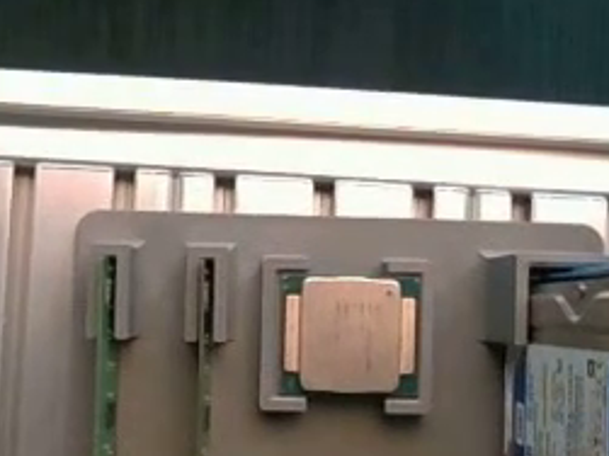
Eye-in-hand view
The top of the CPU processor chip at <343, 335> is 2.3 centimetres above the tabletop.
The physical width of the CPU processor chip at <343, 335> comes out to 5.1 centimetres.
